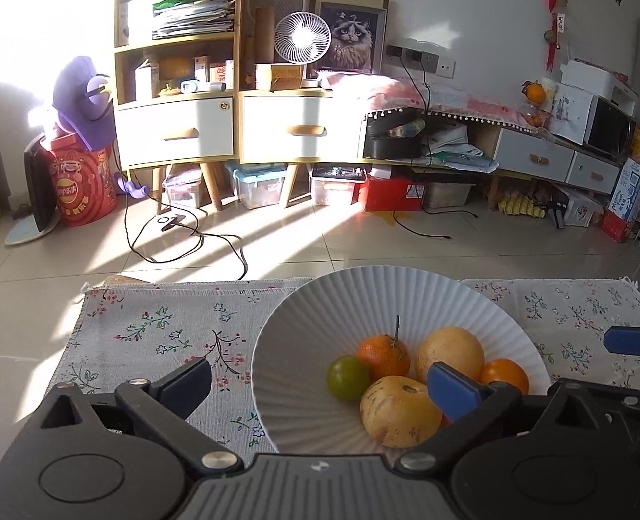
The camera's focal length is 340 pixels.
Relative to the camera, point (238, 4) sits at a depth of 0.717 m.
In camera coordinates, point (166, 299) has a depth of 0.279 m.
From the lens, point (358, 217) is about 1.136 m away.
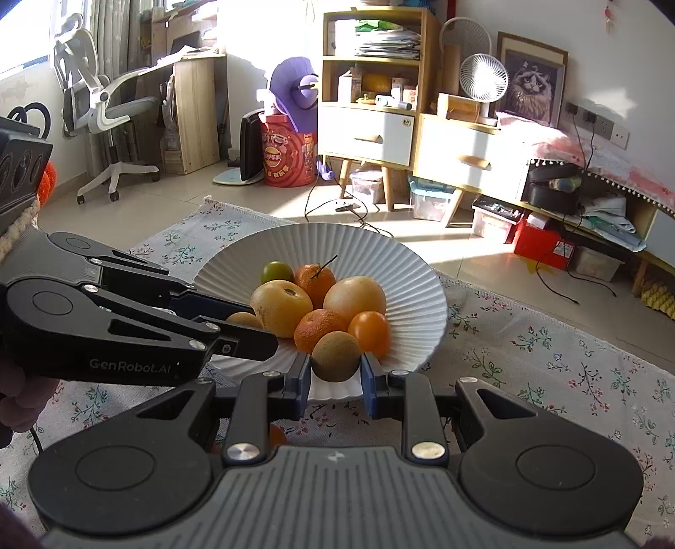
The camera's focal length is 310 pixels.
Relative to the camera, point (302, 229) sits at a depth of 0.325 m.
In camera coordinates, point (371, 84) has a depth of 1.022 m.
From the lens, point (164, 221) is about 1.151 m away.
